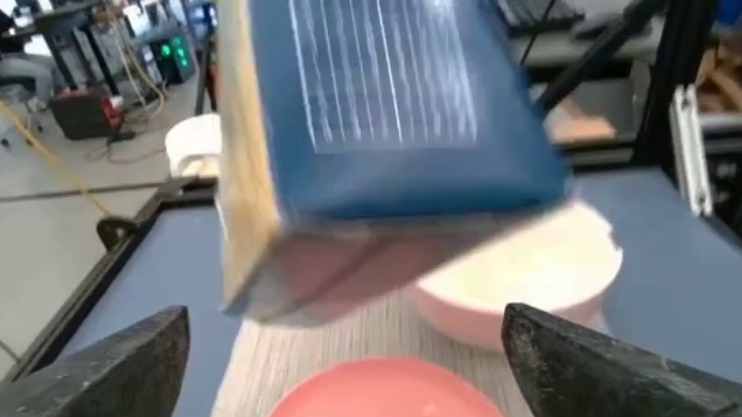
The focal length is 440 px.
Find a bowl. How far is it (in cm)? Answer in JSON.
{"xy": [547, 267], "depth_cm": 42.0}
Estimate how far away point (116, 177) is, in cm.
292.6
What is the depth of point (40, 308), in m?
1.991
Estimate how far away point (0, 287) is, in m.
2.185
